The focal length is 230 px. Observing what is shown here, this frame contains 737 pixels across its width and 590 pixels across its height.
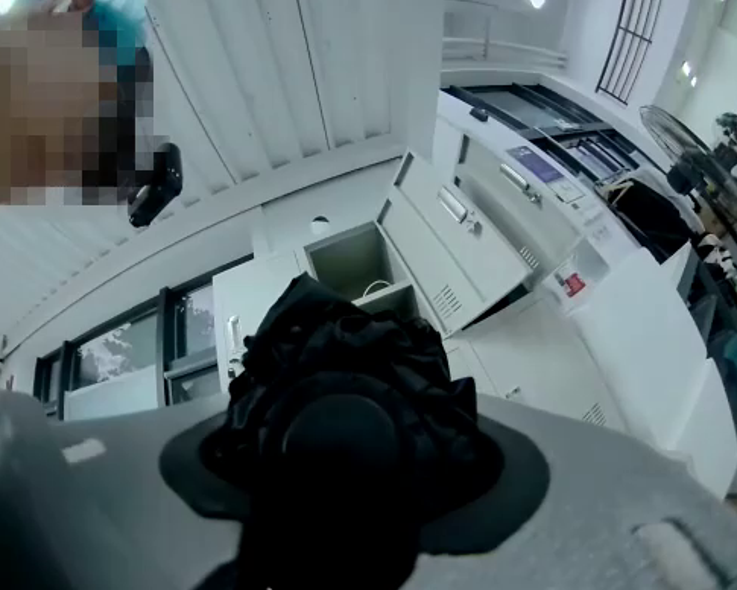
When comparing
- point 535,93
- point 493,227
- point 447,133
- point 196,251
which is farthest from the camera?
point 535,93

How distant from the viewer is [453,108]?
1913 mm

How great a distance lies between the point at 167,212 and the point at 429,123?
1.935 metres

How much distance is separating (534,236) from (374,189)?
1119 mm

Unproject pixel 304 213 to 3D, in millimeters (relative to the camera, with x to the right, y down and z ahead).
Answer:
(-392, -500, 1325)

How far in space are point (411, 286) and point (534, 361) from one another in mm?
378

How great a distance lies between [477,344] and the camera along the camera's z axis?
20.40 inches

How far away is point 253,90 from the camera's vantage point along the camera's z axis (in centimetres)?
89.7

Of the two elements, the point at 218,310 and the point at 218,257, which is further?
the point at 218,257

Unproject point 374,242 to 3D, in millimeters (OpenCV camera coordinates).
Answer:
(23, -185, 797)

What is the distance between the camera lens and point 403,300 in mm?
772

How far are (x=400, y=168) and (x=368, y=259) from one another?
14.77 inches

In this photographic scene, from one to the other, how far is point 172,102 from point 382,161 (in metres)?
1.394

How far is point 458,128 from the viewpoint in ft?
5.587

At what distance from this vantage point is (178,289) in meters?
1.468

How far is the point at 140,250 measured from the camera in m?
1.184

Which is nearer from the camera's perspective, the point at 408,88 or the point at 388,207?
the point at 388,207

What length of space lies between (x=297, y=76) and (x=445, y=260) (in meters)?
1.344

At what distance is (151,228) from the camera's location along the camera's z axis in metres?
1.223

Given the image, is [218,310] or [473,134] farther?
[218,310]

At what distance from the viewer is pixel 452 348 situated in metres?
0.519

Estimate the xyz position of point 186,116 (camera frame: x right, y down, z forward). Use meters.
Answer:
(-1.009, -0.980, 0.831)

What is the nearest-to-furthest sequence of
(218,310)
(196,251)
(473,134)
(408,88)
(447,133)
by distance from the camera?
(473,134)
(218,310)
(408,88)
(196,251)
(447,133)
